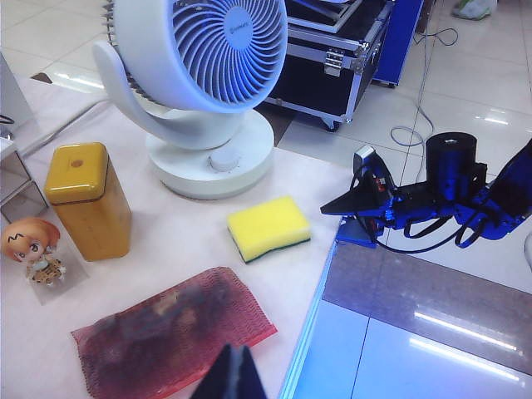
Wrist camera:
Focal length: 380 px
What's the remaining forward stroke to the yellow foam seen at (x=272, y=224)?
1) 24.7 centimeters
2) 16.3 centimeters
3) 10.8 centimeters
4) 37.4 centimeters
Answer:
4)
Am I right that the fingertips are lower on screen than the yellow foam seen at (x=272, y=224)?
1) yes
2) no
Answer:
1)
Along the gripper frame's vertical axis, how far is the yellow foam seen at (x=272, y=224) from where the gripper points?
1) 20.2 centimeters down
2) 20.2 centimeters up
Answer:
1)
